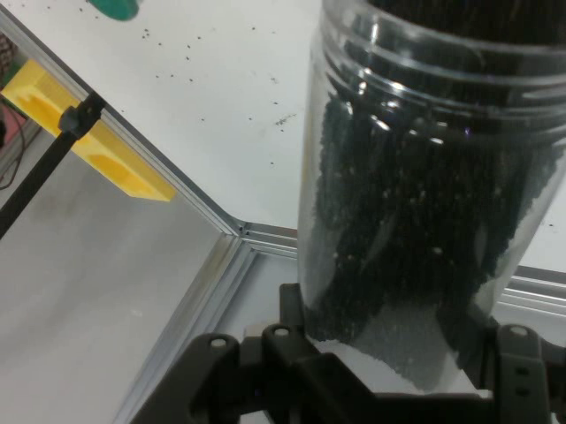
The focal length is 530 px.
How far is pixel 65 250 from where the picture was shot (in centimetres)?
133.0

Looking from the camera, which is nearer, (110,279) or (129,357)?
(129,357)

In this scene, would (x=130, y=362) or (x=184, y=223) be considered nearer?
(x=130, y=362)

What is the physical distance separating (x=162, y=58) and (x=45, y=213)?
1088 mm

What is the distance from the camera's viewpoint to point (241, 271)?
1.041 m

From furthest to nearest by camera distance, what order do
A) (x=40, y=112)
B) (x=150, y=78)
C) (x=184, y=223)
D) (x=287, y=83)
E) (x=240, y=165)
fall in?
(x=184, y=223) > (x=40, y=112) > (x=240, y=165) > (x=150, y=78) > (x=287, y=83)

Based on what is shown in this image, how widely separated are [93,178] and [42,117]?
556mm

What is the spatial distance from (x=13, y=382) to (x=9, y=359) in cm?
6.7

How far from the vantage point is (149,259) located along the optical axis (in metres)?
1.179

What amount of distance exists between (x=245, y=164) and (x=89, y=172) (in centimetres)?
96.3

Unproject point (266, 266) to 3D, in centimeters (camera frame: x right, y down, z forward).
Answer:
(-3.2, 10.6, 103.9)

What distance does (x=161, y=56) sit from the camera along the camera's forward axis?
20.18 inches

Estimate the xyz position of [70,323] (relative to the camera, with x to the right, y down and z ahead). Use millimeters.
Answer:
(-464, 245, 1177)

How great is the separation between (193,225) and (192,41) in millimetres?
735

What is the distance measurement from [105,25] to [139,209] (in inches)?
31.85

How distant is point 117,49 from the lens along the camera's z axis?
1.788 feet

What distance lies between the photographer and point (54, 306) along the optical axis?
123.1 cm

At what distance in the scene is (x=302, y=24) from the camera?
379 mm

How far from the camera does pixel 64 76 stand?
800 mm

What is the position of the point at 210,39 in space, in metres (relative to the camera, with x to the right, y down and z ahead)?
(-0.060, -0.145, 0.449)

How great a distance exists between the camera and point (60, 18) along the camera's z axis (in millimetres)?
546

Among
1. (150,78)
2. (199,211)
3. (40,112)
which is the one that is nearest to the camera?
(150,78)

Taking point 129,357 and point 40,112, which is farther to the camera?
point 129,357
